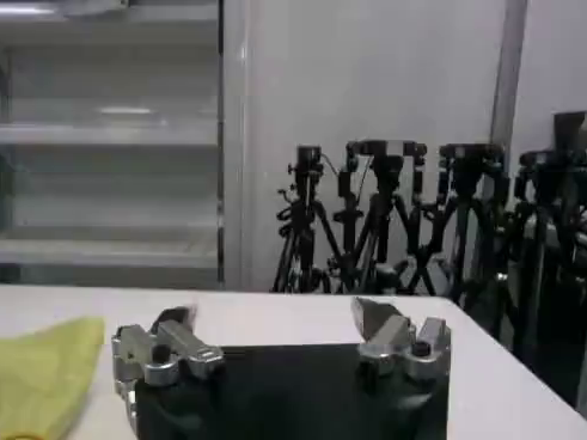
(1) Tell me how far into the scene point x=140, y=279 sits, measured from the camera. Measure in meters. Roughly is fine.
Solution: about 1.51 m
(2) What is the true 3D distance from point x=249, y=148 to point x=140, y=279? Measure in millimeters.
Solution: about 689 mm
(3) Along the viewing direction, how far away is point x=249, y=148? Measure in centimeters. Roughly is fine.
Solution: about 167 cm
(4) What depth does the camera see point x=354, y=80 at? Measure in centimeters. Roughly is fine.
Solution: about 167 cm
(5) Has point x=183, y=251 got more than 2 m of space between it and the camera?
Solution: no
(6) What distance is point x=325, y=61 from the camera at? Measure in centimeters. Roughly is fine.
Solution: about 165 cm
